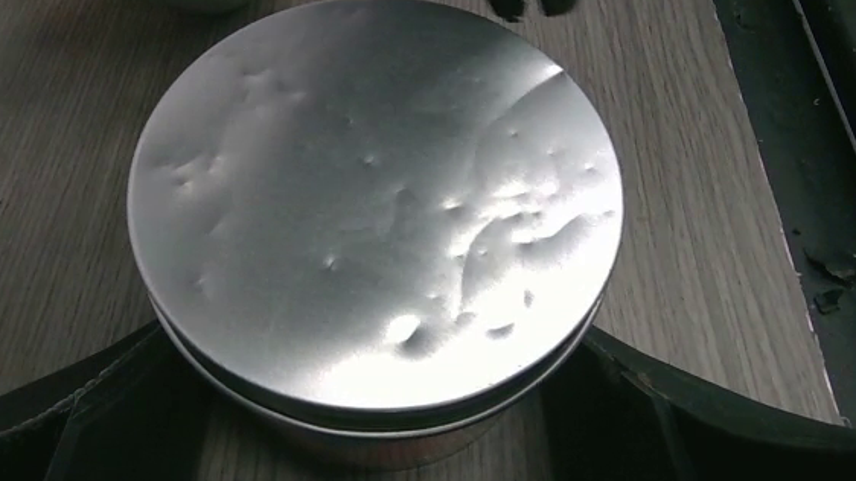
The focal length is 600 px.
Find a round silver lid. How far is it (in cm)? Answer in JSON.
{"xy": [378, 195], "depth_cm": 9.4}
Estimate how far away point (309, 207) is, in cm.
9.3
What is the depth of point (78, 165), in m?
0.181
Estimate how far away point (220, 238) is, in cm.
9.1
